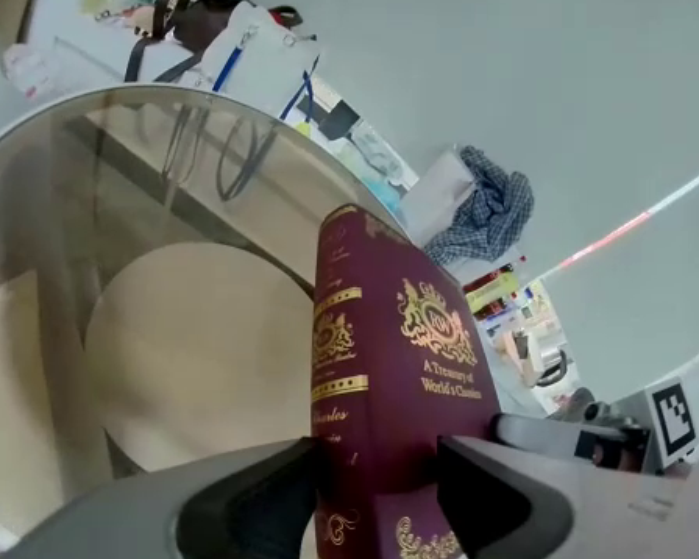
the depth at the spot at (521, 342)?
The spot at (521, 342) appears at a camera distance of 822 mm.
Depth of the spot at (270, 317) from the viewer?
The camera sees the spot at (270, 317) at a depth of 467 mm.
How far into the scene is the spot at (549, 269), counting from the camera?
The depth at the spot at (549, 269) is 687 mm.
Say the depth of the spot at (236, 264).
From the lens, the spot at (236, 264) is about 445 mm away.
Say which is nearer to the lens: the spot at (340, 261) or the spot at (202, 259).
In this photo, of the spot at (340, 261) and the spot at (202, 259), the one closer to the camera is the spot at (340, 261).
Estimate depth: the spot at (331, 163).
Judging by eye, the spot at (331, 163) is 453 mm from the camera.
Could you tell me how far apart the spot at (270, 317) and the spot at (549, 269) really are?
The spot at (270, 317) and the spot at (549, 269) are 921 mm apart.
